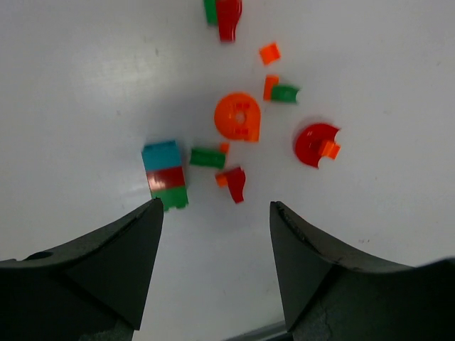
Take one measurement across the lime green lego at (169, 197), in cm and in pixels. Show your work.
Physical size ≈ 1.8 cm
Edges: (168, 189), (172, 207)
Size in pixels = sqrt((172 - 168)^2 + (207 - 189)^2) = 18 px
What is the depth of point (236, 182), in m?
0.278
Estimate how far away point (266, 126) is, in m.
0.279
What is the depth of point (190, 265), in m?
0.309
